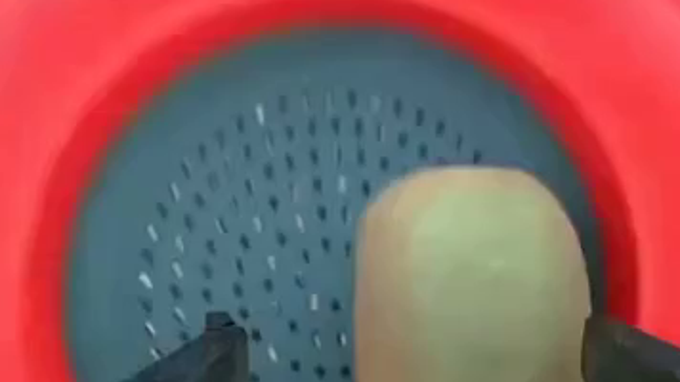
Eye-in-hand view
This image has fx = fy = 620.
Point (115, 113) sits 16.1cm from the camera.
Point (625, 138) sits 13.5cm from the camera.
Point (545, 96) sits 15.1cm from the camera.
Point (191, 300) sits 16.6cm from the camera.
